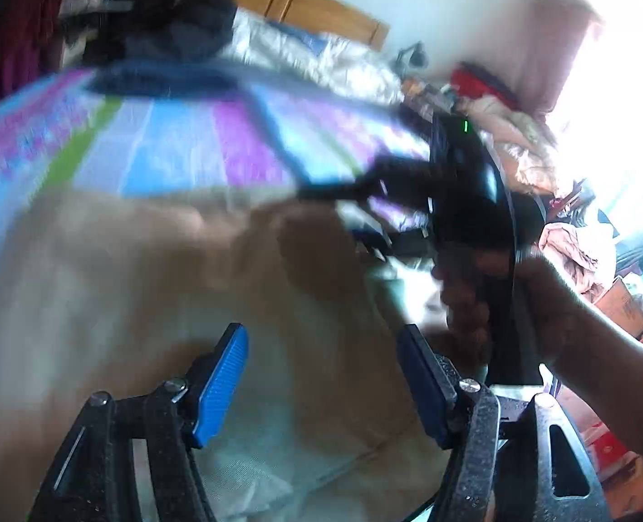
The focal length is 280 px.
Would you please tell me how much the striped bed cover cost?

I'm sorry, but I can't tell its price from the photo.

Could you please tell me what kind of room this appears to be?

A cluttered bedroom

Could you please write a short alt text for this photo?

A hand holds a black device over beige fabric beside a bed with a colourful striped cover.

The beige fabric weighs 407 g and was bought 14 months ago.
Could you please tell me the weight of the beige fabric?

407 g

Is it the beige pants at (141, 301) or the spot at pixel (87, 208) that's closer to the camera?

The beige pants at (141, 301) is nearer.

